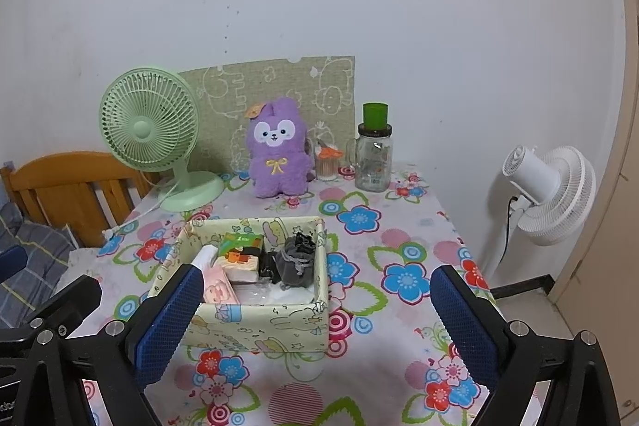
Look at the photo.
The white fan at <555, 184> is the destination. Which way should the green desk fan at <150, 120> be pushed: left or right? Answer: right
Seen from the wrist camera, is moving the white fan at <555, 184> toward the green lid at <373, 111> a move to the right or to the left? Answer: left
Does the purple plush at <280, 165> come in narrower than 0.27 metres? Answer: yes
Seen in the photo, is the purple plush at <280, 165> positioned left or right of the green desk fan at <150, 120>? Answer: right
